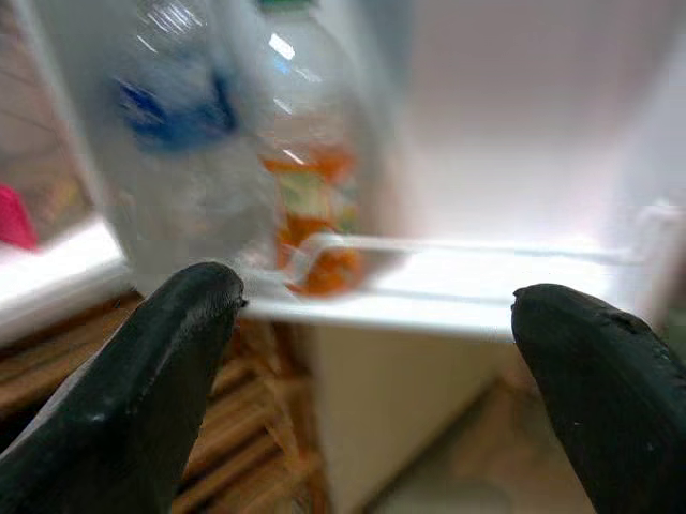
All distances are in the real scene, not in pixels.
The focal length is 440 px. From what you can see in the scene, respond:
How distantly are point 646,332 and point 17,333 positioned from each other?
0.446m

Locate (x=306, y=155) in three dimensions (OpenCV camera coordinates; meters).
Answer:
(-0.019, -0.048, 0.219)

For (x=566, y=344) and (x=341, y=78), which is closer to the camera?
(x=566, y=344)

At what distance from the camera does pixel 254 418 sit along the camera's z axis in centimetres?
54.7

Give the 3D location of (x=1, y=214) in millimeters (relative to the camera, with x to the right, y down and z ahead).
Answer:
(-346, -38, 437)

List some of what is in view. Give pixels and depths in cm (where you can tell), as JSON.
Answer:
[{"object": "water bottle", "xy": [183, 161]}, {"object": "orange bottle", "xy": [312, 205], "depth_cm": 22.9}]

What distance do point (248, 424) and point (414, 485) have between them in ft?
1.482

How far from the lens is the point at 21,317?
37.0 cm

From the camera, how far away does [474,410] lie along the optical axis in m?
0.865

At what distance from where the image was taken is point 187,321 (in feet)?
0.243

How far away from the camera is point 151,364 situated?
0.063 metres

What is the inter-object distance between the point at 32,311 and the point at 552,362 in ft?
1.396

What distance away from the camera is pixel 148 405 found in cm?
6.1

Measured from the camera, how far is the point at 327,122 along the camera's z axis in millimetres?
216

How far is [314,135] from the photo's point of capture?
21.6cm

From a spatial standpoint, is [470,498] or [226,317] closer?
[226,317]

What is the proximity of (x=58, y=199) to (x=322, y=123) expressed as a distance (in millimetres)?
354

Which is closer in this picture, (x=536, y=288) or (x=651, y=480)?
(x=651, y=480)
